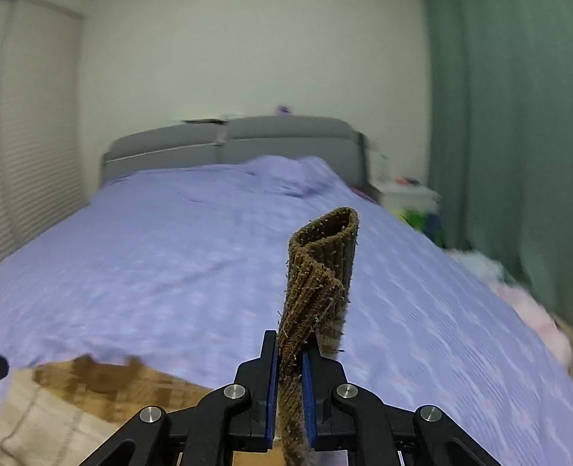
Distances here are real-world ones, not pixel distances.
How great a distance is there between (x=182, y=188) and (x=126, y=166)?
0.719m

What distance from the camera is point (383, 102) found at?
5.942ft

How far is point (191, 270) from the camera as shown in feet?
1.855

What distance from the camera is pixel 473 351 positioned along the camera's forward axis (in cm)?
32.8

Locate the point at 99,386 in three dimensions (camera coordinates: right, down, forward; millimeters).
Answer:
(-262, 202, 274)

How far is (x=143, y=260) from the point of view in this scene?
2.038ft

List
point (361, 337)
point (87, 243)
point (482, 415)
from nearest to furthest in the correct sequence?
1. point (482, 415)
2. point (361, 337)
3. point (87, 243)

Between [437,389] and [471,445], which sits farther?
[437,389]

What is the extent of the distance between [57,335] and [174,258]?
1.104ft

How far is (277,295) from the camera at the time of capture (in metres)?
0.482

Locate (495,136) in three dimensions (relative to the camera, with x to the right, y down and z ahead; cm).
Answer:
(108.1, -54.0, 108.1)

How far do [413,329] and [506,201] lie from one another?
1.173 m

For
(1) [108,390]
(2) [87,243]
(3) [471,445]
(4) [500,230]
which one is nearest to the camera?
(3) [471,445]

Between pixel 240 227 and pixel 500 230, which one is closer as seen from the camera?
pixel 240 227

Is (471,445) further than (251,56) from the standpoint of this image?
No

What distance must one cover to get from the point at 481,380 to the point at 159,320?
515 millimetres

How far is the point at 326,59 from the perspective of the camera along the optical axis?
5.638ft

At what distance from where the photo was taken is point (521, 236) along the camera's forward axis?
3.078 ft

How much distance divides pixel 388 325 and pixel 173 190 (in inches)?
46.20

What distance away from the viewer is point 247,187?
121.7 cm

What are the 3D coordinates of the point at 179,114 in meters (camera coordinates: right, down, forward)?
(-0.783, -0.892, 1.819)

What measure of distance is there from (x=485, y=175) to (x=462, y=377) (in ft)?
4.494

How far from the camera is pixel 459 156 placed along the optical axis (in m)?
1.417
